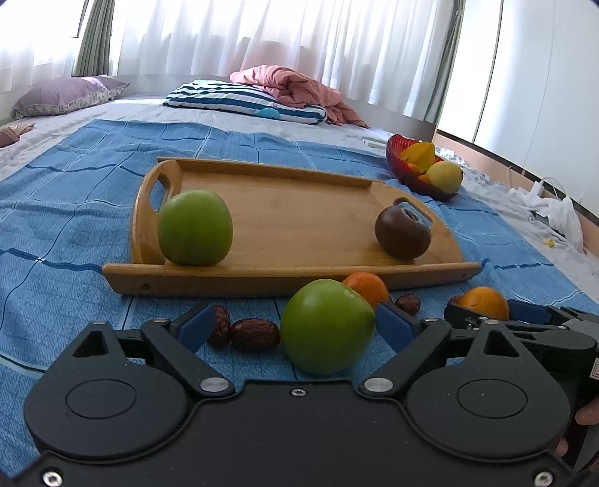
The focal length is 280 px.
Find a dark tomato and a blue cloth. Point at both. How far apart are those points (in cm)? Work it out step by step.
Dark tomato: pixel (403, 232), depth ≈ 27.0 cm
Blue cloth: pixel (75, 225), depth ≈ 21.5 cm
Difference in the image plane ≈ 33.0 cm
Depth difference = 27.0 - 21.5 = 5.5 cm
Distance = sqrt(difference in the image plane^2 + depth difference^2) = sqrt(33.0^2 + 5.5^2) = 33.5 cm
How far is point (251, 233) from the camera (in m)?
0.274
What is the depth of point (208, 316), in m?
0.125
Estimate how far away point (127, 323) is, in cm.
15.0
